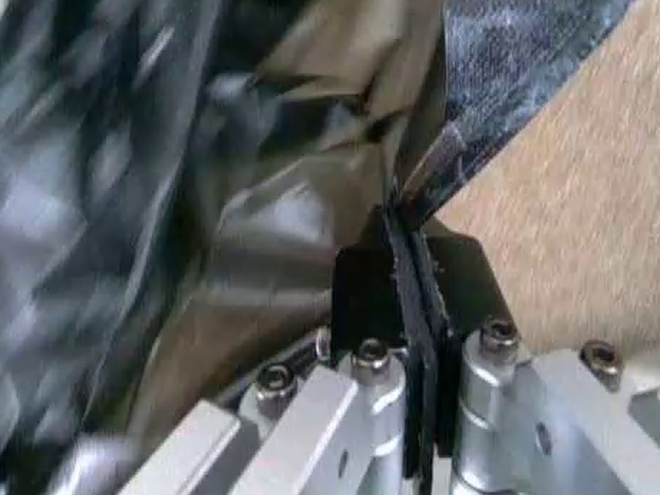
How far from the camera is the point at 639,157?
30.5 centimetres

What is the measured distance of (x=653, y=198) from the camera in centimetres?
30.6

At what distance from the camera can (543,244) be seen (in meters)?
0.344

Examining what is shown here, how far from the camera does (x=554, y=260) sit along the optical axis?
1.123 feet

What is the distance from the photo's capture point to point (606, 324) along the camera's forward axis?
1.096 ft

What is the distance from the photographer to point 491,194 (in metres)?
0.355

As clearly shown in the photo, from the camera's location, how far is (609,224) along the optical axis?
321mm

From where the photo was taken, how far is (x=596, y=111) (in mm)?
312
